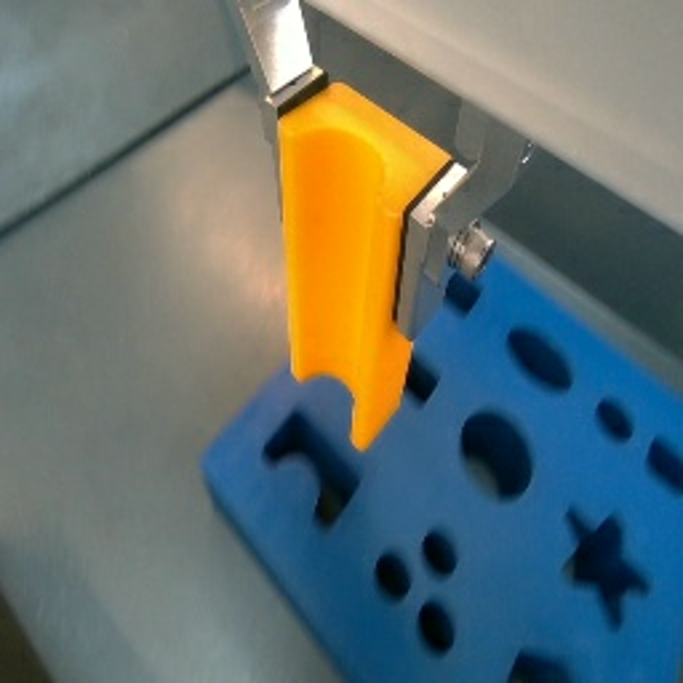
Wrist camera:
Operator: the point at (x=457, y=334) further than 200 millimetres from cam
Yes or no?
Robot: Yes
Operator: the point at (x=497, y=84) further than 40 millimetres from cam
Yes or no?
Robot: Yes
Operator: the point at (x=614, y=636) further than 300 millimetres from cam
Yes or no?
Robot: No
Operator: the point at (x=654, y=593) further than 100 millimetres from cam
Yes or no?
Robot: Yes
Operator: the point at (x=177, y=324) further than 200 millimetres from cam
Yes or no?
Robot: Yes
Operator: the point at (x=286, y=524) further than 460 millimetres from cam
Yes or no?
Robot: No
